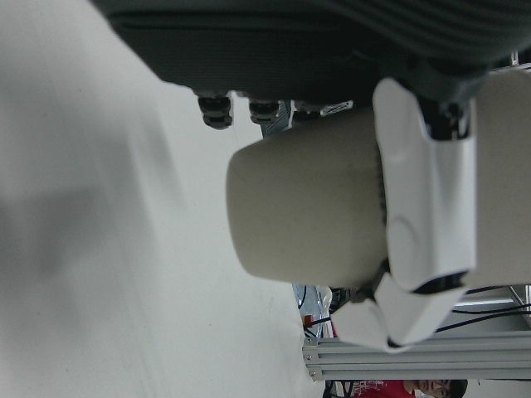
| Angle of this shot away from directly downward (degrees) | 73 |
